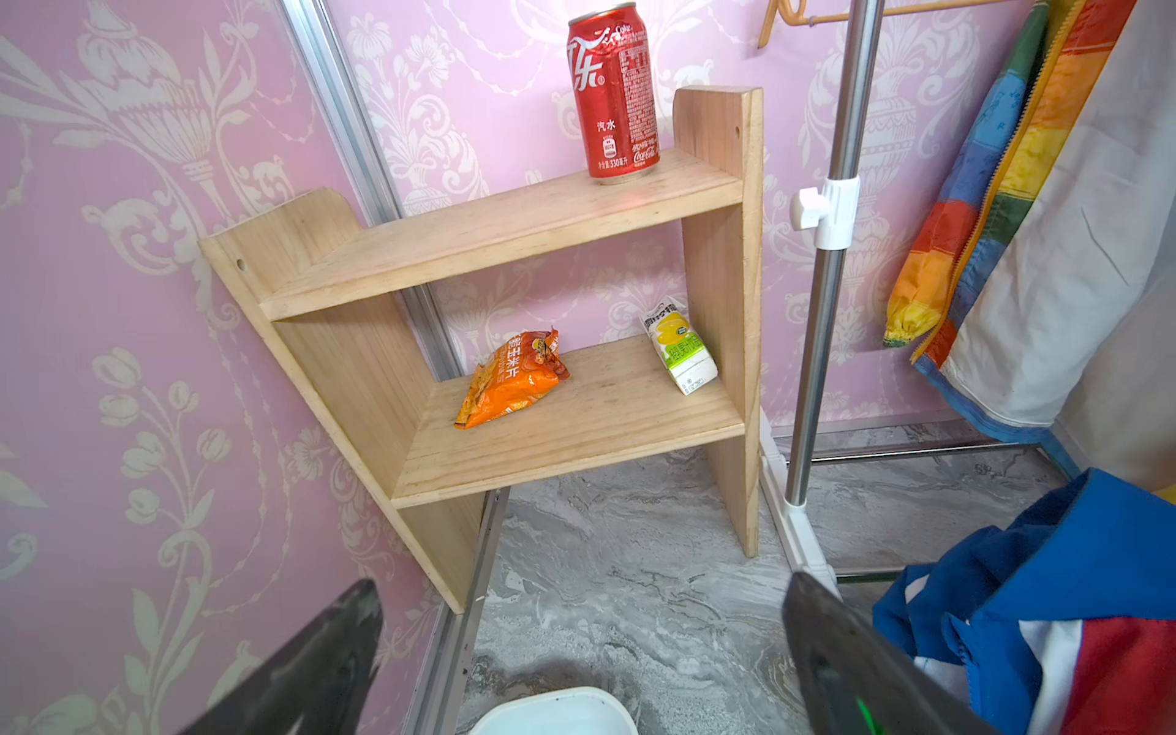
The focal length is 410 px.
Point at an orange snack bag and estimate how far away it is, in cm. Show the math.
Pixel: (524, 369)
Opposite edges: (457, 417), (557, 346)
Span in the image = sqrt((557 - 457)**2 + (417 - 346)**2) = 123 px
Real span ~ 14.3 cm
Distance = focal length * real span / span in the image = 410 * 14.3 / 123 = 47.7 cm
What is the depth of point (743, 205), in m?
0.30
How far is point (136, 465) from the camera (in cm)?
26.0
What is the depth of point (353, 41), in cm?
45.7
